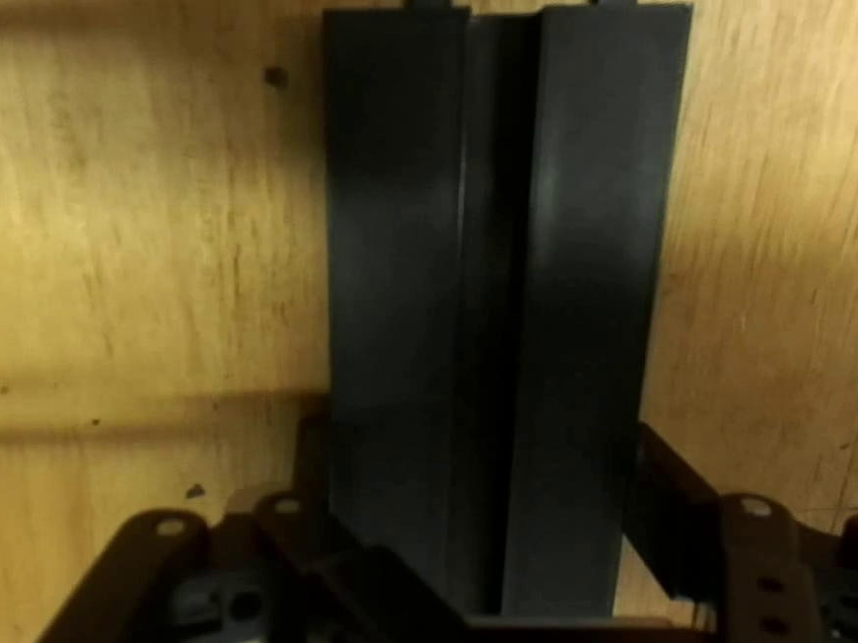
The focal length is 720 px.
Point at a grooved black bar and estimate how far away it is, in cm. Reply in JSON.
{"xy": [611, 47], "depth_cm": 12.3}
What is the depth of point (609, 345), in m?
0.142
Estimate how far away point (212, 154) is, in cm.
14.4
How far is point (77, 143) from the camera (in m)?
0.141
